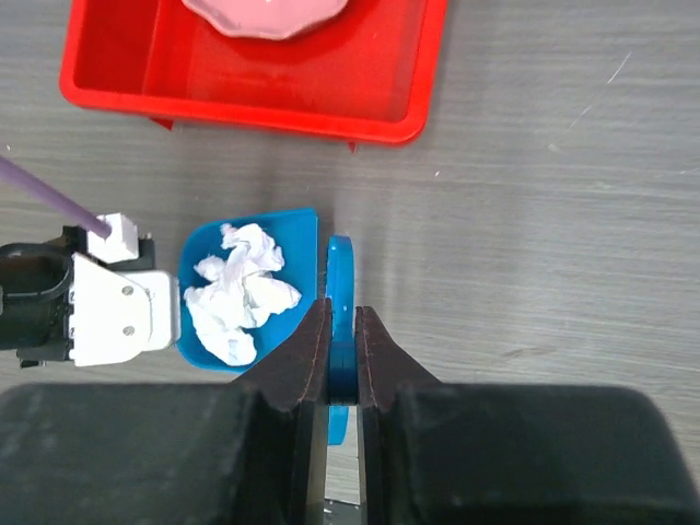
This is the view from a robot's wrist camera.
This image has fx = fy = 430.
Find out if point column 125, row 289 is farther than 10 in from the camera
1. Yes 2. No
2
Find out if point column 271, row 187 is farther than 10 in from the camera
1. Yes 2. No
1
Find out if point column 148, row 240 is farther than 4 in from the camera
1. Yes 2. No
1
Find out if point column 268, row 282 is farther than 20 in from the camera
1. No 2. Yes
1
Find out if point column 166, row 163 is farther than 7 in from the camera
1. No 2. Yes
2
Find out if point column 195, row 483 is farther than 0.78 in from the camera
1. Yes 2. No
1
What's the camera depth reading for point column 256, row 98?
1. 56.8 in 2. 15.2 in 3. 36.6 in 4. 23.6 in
2
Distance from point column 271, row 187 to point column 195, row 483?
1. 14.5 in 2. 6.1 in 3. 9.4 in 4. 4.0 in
1
